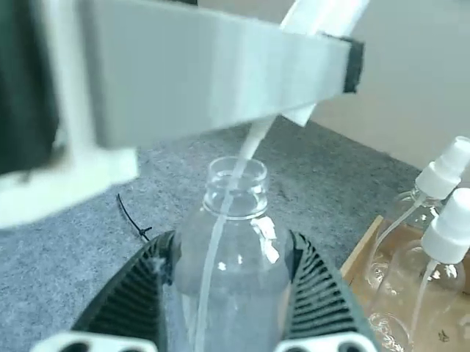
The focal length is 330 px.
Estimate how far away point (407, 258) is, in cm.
21.4
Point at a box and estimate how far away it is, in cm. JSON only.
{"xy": [451, 334], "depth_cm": 25.9}
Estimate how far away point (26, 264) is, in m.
0.294
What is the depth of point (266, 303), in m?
0.110
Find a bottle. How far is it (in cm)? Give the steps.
Position in the image: (244, 313)
Endpoints: (172, 254), (292, 254)
Span in pixels = 292 − 172 = 120 px
Actual span ≈ 4.1 cm
Distance from the camera = focal length × actual span ÷ span in pixels = 330 × 4.1 ÷ 120 = 11.3 cm
